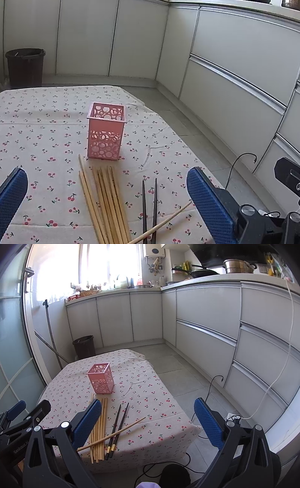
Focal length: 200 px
the wooden chopsticks located at <108, 213> depth from viewpoint ... 0.297m
direct distance the point at <51, 37>–the wooden chopsticks located at <108, 213> ... 1.247m
distance camera to the black chopsticks located at <144, 220> ... 0.303m
depth reading for the point at <51, 37> ... 1.124m
distance between the black chopsticks located at <144, 220> and the pink holder located at <106, 135> ... 0.179m
camera-to-point at <191, 57> distance ... 1.178m
viewer distance to the pink holder located at <106, 135> ... 0.381m
